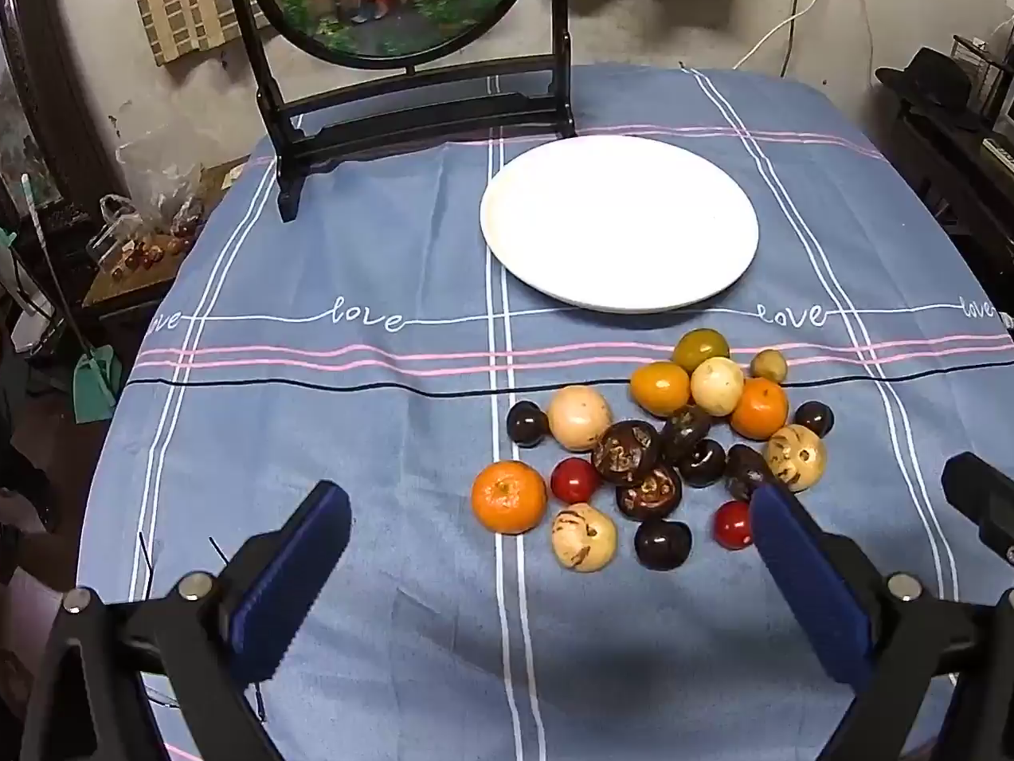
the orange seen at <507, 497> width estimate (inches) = 1.8
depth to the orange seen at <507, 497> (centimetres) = 27.7
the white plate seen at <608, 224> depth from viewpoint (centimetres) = 46.0
